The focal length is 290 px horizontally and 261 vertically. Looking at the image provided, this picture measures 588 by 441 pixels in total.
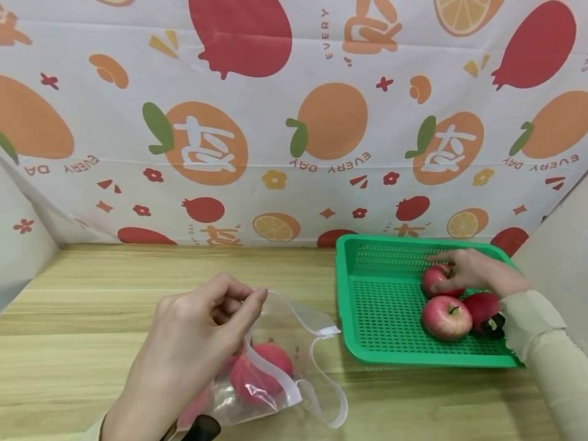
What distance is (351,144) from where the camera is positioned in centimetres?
46.6

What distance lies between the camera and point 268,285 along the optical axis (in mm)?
559

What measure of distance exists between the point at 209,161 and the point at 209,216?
0.142 meters

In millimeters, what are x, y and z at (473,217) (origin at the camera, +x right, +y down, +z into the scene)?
(415, -7, 630)

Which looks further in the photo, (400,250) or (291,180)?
(400,250)

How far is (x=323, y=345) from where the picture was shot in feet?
1.559

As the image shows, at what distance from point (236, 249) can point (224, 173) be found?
0.218m

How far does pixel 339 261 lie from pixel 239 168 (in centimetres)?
24.7

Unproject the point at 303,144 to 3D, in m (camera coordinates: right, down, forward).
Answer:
(0.015, -0.135, 0.461)

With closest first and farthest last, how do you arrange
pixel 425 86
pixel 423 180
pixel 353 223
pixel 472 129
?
pixel 425 86 < pixel 472 129 < pixel 423 180 < pixel 353 223

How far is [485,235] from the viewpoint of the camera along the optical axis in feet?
2.202

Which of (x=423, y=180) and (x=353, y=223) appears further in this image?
(x=353, y=223)

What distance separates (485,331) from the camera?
42.9 cm

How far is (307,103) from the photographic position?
41.4 cm

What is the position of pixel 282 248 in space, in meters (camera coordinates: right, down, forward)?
(-0.024, 0.071, 0.663)

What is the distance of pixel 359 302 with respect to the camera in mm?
551

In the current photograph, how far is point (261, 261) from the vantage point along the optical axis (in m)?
0.616

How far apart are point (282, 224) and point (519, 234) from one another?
566mm

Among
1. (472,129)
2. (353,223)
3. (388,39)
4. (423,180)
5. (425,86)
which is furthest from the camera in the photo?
(353,223)

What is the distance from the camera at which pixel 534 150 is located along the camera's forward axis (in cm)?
51.1

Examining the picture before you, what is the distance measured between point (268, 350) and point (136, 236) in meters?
0.402

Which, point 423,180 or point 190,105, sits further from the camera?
point 423,180

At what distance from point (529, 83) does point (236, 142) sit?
18.67 inches
